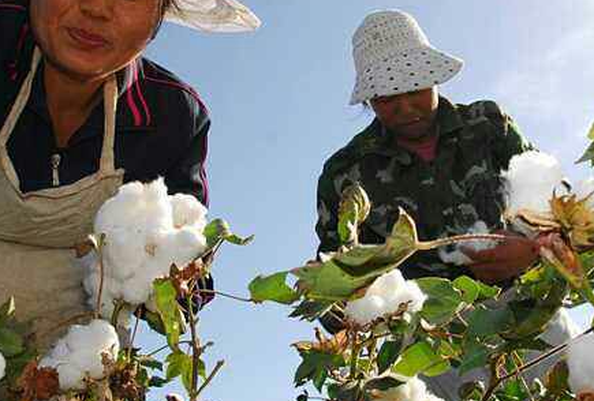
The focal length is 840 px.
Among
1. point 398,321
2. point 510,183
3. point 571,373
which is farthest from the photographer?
point 398,321

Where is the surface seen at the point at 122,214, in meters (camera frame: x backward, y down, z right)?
(-1.08, 0.02, -0.22)

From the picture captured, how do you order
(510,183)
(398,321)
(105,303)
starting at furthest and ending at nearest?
1. (105,303)
2. (398,321)
3. (510,183)

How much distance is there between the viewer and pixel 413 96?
2997 millimetres

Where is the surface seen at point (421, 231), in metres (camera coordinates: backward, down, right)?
(-2.87, 0.10, 0.42)

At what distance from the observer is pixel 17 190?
1.81 meters

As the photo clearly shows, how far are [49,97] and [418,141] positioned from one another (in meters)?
1.58

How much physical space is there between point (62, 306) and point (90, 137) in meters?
0.38

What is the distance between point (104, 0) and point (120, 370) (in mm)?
953

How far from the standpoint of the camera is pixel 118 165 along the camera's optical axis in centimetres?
190

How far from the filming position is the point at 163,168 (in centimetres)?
195

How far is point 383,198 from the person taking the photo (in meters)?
2.97

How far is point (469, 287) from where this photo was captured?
94 centimetres

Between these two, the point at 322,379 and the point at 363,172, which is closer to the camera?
the point at 322,379

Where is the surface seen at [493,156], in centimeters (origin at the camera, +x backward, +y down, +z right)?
(-303, -16, 71)

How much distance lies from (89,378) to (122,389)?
39 millimetres

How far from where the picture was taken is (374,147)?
3063 mm

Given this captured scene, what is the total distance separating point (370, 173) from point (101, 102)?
135cm

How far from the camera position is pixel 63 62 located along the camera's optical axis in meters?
1.69

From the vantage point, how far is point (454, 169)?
3023 mm

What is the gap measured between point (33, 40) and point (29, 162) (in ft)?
0.88

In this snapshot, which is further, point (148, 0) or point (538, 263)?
point (148, 0)

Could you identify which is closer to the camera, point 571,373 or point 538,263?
point 571,373
